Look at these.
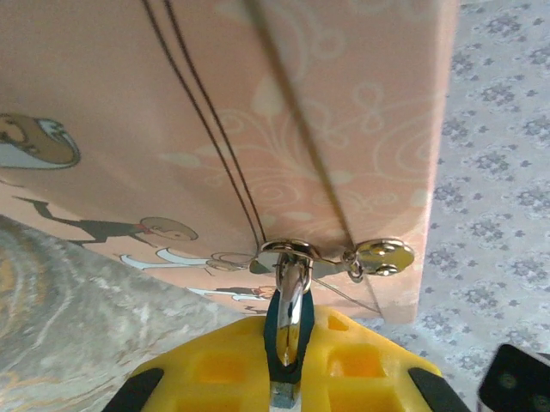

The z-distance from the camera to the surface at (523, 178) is 21.8in.
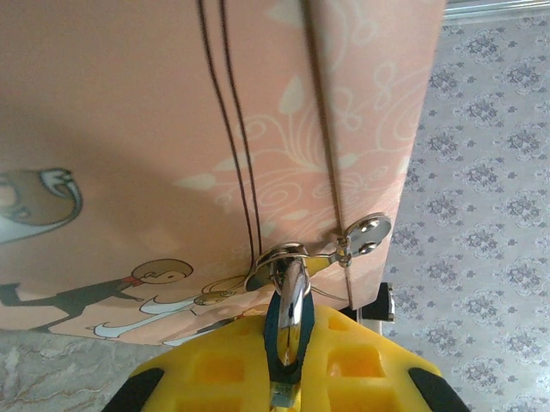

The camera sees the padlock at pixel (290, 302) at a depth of 2.7in.
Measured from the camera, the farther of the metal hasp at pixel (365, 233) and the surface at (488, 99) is the surface at (488, 99).
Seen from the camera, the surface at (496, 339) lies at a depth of 22.8in.
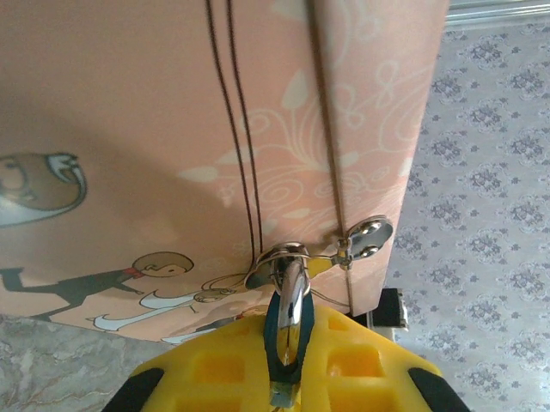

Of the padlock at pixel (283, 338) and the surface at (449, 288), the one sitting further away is the surface at (449, 288).
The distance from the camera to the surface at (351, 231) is 3.3in.
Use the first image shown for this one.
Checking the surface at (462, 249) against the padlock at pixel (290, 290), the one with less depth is the padlock at pixel (290, 290).
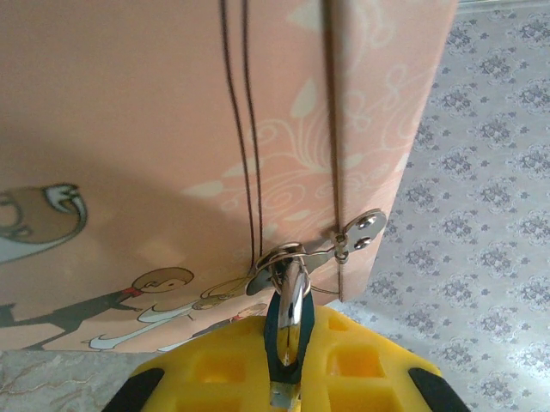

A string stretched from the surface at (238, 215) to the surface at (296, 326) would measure 1.1in.
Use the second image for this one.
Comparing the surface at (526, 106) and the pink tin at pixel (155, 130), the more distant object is the surface at (526, 106).
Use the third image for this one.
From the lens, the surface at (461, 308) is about 23.4in away.
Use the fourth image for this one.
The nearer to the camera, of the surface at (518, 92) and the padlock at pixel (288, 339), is the padlock at pixel (288, 339).
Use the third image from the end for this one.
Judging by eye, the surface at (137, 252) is 2.7in from the camera.
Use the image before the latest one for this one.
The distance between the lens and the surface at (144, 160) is 2.0in.
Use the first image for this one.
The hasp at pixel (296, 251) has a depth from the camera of 3.3in.
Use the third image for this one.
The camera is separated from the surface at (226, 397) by 2.2in.
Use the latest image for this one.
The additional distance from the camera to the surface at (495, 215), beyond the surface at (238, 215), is 21.0in.
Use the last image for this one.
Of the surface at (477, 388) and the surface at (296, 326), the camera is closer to the surface at (296, 326).
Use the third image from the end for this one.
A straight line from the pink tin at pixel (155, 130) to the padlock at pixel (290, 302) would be 1.7in long.
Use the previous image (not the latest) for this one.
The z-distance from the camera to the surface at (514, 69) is 23.4in.
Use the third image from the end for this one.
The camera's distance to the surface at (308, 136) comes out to 2.1in.
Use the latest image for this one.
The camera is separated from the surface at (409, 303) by 24.7in.
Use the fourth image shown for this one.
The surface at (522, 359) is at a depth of 23.3in.
